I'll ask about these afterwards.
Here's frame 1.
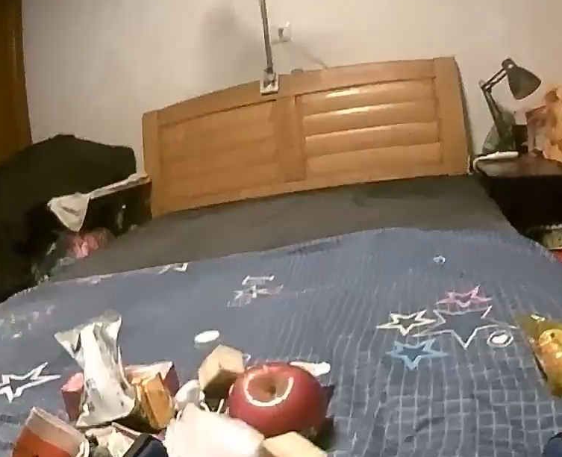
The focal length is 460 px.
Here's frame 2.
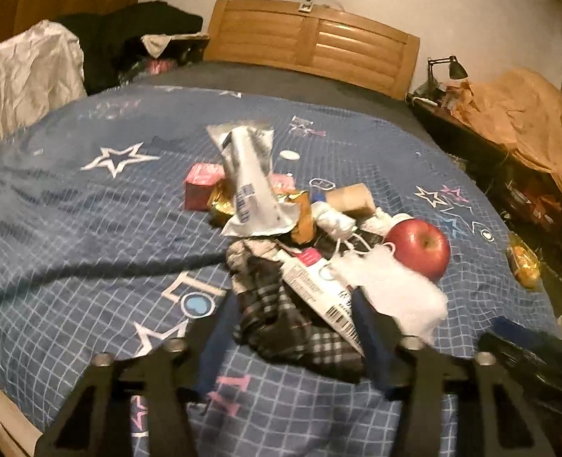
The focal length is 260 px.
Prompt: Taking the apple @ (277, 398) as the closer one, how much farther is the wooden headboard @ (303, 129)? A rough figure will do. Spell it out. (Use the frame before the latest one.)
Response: One hundred sixty-five centimetres

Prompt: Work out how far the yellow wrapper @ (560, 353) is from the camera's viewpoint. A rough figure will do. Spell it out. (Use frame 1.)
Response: Thirty-two centimetres

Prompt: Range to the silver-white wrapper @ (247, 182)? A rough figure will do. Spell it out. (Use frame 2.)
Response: Twenty-three centimetres

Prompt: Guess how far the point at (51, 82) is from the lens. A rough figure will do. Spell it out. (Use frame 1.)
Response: Two hundred thirty-one centimetres

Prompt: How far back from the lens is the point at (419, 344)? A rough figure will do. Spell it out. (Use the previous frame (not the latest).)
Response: Forty-six centimetres

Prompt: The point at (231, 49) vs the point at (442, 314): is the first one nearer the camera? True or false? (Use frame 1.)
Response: False

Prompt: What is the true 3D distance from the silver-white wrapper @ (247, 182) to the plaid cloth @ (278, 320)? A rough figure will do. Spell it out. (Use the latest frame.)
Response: Thirteen centimetres

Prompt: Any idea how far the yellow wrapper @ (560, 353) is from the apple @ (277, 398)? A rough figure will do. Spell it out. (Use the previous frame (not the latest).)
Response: Twenty-four centimetres

